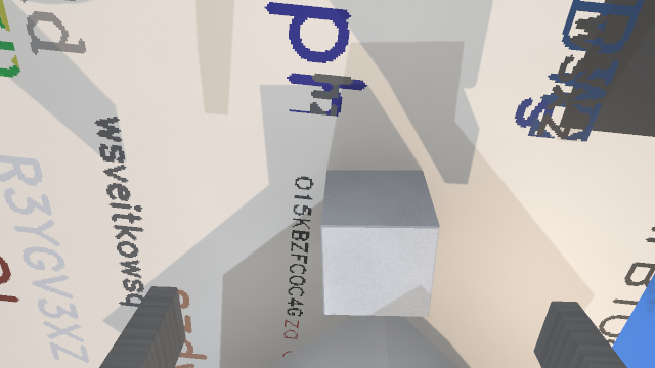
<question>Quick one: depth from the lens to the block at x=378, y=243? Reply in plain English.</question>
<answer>Around 4.6 in.</answer>
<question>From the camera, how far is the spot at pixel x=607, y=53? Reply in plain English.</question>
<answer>The spot at pixel x=607, y=53 sits about 4.7 in away.</answer>
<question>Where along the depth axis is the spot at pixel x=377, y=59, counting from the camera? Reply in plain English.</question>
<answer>Roughly 4.9 in.</answer>
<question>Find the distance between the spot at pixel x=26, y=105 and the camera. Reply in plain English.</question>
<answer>I'd estimate 5.4 in.</answer>
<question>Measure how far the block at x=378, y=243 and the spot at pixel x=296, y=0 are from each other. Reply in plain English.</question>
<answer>That's roughly 2.7 in.</answer>
